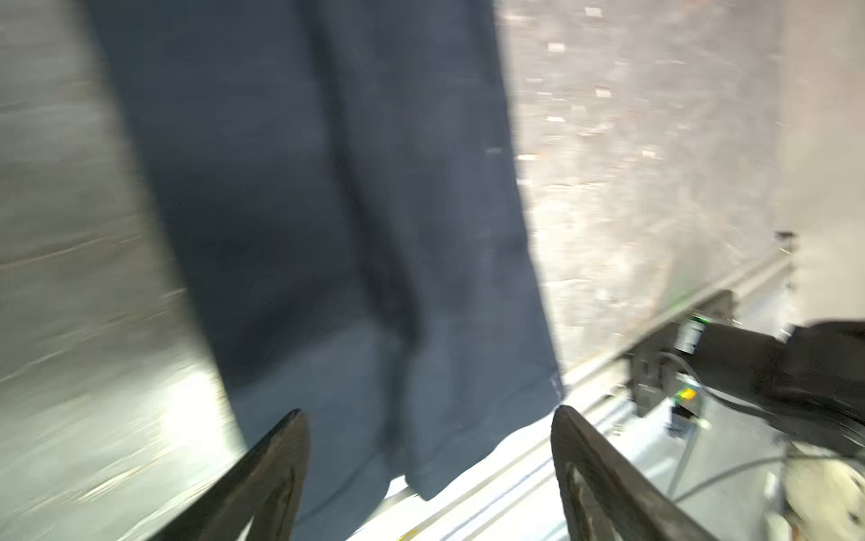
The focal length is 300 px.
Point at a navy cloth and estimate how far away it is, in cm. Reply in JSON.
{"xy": [316, 121], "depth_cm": 15.5}
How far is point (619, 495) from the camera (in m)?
0.063
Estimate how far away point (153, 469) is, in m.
0.139
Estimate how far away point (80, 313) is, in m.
0.124
